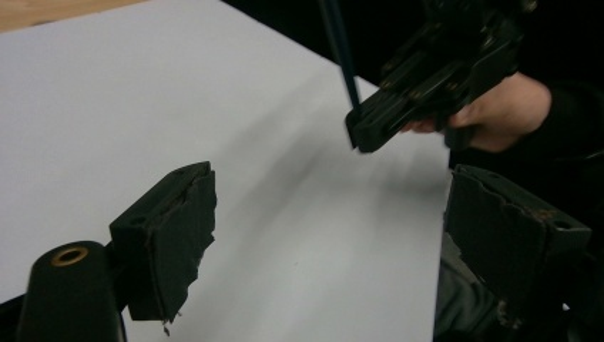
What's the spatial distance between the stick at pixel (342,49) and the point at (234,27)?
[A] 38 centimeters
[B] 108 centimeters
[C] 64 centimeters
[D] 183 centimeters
[A]
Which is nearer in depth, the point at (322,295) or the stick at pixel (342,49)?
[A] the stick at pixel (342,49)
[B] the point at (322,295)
[A]
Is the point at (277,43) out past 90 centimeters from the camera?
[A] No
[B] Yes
[A]
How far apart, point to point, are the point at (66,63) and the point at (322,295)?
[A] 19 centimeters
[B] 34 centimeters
[B]
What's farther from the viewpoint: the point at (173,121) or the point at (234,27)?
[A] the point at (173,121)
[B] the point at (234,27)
[B]
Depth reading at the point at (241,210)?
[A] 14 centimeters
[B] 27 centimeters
[B]
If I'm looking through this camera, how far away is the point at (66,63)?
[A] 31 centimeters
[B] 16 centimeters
[A]
